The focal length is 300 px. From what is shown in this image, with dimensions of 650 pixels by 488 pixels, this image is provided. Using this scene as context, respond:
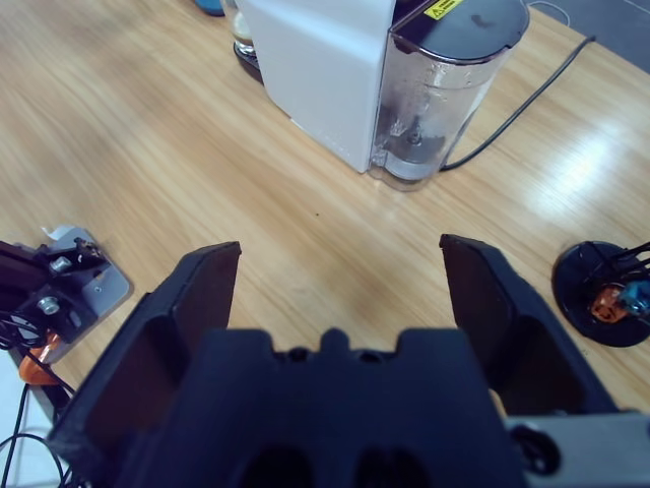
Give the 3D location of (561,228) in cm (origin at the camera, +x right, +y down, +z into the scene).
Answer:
(25.6, -3.4, 33.7)

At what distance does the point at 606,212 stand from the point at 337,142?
32.1 centimetres

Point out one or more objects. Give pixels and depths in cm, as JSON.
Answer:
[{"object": "black capsule stand", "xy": [575, 281], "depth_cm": 30.7}]

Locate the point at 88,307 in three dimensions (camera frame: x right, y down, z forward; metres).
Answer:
(-0.249, 0.050, 0.305)

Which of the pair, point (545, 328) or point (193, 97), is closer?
point (545, 328)

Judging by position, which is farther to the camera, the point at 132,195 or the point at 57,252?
the point at 132,195

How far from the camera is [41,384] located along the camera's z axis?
0.294 meters

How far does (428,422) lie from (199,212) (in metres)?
0.357

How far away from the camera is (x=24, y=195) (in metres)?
0.361

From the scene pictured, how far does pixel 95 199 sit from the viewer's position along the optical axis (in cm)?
35.8

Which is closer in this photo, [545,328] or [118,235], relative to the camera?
[545,328]

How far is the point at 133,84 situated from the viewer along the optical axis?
0.418 m

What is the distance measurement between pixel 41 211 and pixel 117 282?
0.496 ft

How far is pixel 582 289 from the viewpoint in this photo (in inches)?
11.88

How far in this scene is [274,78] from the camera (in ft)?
1.154

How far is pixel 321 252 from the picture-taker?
1.089 ft

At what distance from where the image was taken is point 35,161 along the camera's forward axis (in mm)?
378

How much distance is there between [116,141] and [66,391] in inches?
11.72
